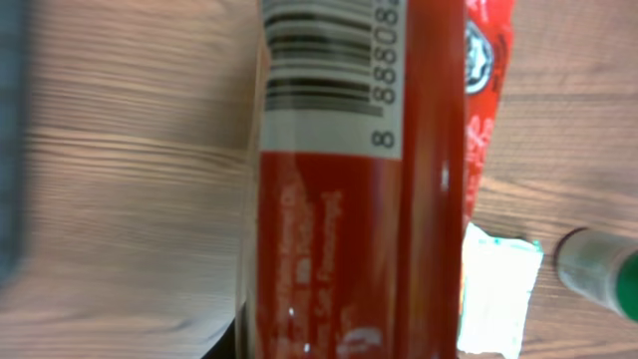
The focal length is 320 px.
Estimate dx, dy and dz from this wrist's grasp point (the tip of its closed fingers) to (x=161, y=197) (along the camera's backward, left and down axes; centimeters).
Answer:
(-19.0, 13.9, -1.9)

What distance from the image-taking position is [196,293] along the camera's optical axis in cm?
29.9

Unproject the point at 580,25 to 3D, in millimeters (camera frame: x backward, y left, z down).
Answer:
(-306, -248, -149)

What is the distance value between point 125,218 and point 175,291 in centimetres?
8.0

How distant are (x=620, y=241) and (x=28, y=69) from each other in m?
0.535

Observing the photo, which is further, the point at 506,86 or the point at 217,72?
the point at 506,86

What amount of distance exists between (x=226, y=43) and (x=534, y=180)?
12.58 inches

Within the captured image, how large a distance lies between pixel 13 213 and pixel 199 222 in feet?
0.483

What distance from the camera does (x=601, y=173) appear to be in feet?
1.071

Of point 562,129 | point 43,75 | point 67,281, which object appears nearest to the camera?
point 43,75

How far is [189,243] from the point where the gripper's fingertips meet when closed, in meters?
0.231

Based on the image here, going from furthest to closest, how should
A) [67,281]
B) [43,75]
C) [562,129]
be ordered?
[562,129], [67,281], [43,75]

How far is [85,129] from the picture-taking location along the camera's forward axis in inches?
10.69

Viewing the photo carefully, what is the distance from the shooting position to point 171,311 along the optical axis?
0.299 meters

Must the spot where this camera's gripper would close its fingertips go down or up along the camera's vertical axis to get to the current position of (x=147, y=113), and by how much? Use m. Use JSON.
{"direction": "up", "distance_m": 0.092}

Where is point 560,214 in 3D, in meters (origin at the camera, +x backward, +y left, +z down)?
(-0.327, -0.245, 0.035)

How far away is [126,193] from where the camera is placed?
281 millimetres

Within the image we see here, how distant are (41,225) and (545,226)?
1.555 ft

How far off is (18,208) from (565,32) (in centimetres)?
51.6

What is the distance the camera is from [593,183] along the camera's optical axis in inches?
12.87

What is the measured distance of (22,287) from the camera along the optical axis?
28.2 centimetres

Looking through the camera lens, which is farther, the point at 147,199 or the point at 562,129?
the point at 562,129

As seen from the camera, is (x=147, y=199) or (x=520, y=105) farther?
(x=520, y=105)

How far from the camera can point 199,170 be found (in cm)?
28.5

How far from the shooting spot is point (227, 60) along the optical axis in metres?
0.277

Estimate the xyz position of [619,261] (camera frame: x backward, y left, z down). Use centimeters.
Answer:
(-27.7, -25.8, 7.0)

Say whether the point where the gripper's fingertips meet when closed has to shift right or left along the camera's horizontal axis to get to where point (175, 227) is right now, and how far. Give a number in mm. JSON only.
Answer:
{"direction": "left", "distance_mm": 129}
